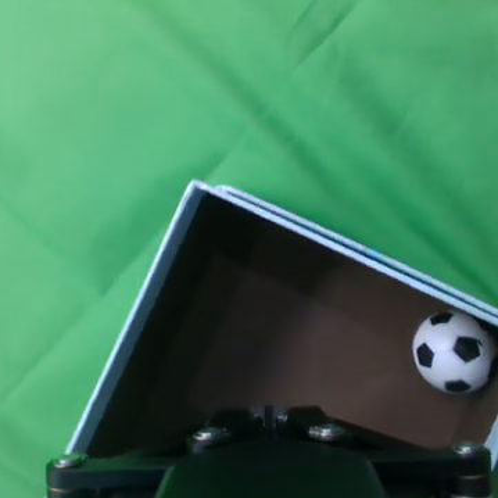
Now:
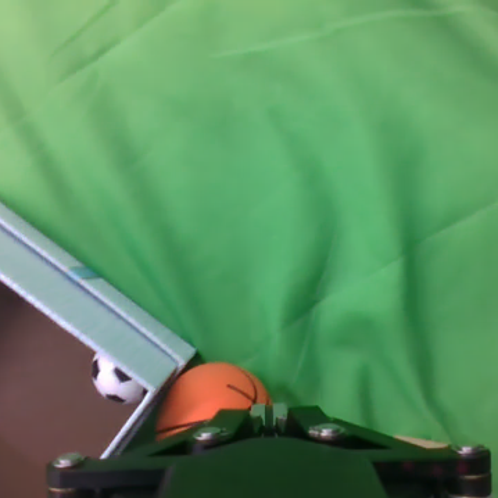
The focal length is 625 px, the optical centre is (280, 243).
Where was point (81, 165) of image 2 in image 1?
[338, 144]
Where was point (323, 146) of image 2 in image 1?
out of view
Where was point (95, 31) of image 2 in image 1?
[327, 1]
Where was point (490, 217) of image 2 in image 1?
out of view
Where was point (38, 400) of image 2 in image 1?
[340, 417]
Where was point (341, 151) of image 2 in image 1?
out of view
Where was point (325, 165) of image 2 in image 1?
out of view
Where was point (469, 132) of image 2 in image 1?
out of view
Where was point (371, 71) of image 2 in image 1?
out of view
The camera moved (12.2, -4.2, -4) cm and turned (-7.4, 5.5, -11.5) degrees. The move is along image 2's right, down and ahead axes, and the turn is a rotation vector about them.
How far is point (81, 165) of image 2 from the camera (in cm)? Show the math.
Match in image 1: (338, 144)
Lens distortion: small
Without the rotation = (338, 144) rotated by (7.4, -5.5, 11.5) degrees = (306, 68)
Shift in x = 306 - 81 = 225 px
Pixels from centre = 306 - 280 = 26 px
Depth = (focal length · move right - pixels from centre · move ahead) / shift = (625 · 12.2 - 26 · (-4)) / 225 = (7625 - (-104)) / 225 = 7729 / 225 = 34.4 cm
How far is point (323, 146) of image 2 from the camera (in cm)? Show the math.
Match in image 1: out of view, so can't triangulate
Depth by eye ≈ 33.1 cm
